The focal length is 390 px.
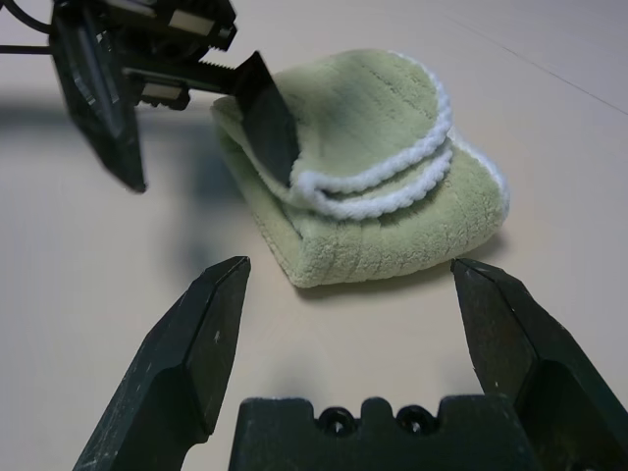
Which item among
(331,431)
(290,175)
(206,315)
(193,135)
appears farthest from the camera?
(193,135)

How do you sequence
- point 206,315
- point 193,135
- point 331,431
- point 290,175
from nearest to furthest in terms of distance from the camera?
point 331,431, point 206,315, point 290,175, point 193,135

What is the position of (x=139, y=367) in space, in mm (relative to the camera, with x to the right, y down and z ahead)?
(-33, 26, 75)

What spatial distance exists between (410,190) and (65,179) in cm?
20.3

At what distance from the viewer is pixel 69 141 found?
25.6 cm

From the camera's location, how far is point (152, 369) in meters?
0.073

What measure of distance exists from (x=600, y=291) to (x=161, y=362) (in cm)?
22.2

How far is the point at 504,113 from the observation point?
1.097 ft

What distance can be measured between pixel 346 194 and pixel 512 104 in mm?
254

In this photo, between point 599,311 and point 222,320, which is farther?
point 599,311

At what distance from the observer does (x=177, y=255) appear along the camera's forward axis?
20.5 centimetres

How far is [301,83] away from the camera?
22.3 cm

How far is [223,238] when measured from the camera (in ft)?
0.707

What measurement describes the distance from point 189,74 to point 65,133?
118 millimetres

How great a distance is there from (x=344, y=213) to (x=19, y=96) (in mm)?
272

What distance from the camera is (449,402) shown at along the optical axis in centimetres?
6.2

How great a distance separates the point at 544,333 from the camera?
0.260 feet

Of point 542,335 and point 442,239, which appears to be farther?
point 442,239

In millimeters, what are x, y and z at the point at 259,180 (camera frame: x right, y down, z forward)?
(-28, -32, 222)

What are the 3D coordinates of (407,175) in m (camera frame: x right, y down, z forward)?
(0.048, -0.030, 0.188)

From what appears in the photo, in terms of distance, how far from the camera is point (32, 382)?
0.507ft

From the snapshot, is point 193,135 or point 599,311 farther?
point 193,135

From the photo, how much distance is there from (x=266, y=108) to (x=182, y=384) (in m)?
0.163
